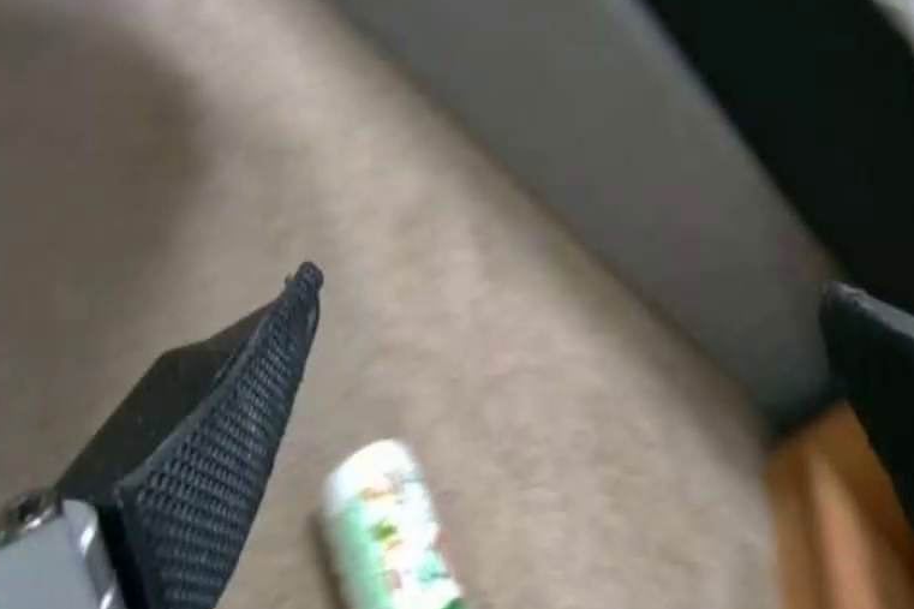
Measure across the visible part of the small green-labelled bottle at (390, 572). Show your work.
Physical size ≈ 5.4 cm
Endpoints: (339, 590), (443, 555)
Apparent size = √((443 − 339)² + (590 − 555)²) = 110 px
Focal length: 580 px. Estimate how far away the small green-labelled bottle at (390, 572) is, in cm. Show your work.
Depth = focal length × physical size / apparent size = 580 × 5.4 / 110 = 28.5 cm
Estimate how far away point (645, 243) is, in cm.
63.2
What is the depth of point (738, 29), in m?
0.441
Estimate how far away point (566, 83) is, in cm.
52.9
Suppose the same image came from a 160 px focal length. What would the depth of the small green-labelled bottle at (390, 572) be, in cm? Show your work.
Depth = focal length × physical size / apparent size = 160 × 5.4 / 110 = 7.9 cm
